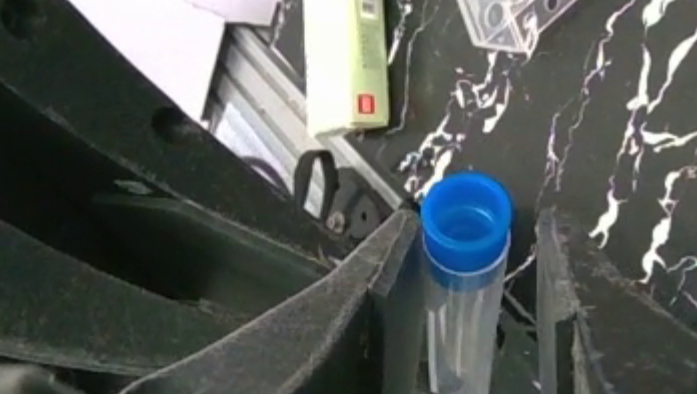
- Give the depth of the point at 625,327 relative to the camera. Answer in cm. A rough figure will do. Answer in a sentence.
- The distance from the camera to the point at 625,327 comes out to 9 centimetres.
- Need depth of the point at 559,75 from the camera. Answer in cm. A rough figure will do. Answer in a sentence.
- The distance from the camera to the point at 559,75 comes out to 46 centimetres.
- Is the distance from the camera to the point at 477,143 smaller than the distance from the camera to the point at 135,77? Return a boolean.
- False
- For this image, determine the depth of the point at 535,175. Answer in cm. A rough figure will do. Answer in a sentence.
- The point at 535,175 lies at roughly 48 centimetres from the camera.
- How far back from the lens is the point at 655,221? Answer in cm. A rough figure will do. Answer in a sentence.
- From the viewpoint of this photo, the point at 655,221 is 41 centimetres away.
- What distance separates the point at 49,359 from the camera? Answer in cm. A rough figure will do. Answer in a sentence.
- Judging by eye, the point at 49,359 is 15 centimetres from the camera.
